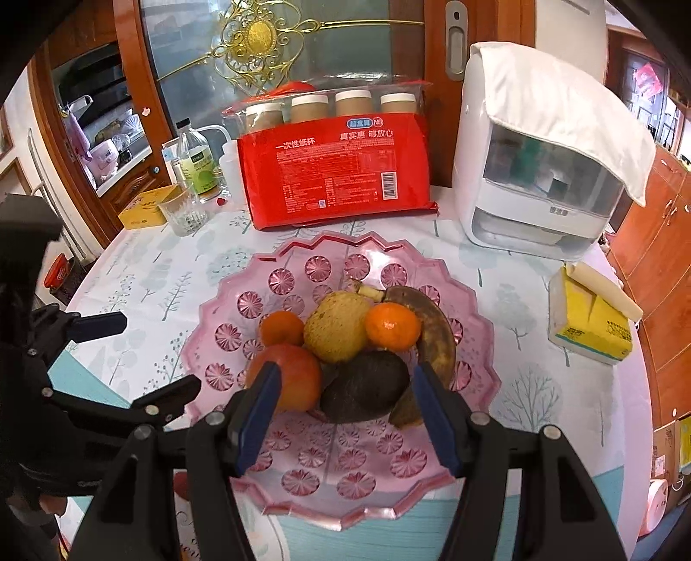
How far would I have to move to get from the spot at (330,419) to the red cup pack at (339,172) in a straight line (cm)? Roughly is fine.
Roughly 31 cm
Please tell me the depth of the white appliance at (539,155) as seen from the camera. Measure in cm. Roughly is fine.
Roughly 22 cm
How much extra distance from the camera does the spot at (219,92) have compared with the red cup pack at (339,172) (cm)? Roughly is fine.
Roughly 6 cm
